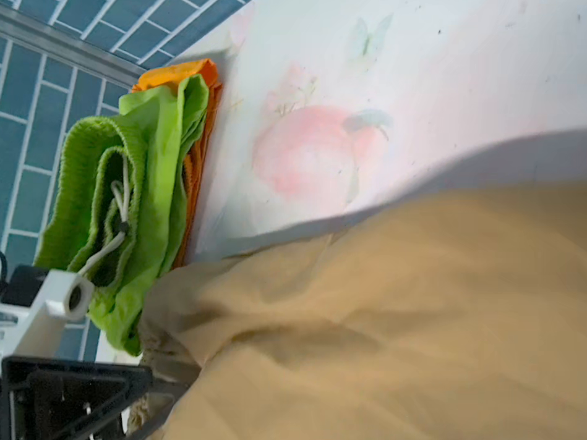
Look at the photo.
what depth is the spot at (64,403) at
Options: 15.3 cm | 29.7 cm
29.7 cm
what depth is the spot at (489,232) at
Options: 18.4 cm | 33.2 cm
18.4 cm
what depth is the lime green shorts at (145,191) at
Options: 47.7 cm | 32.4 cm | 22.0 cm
47.7 cm
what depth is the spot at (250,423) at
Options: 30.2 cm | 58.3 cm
30.2 cm
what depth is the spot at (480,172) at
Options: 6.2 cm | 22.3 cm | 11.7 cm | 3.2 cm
22.3 cm
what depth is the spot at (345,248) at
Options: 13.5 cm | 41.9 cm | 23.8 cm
23.8 cm
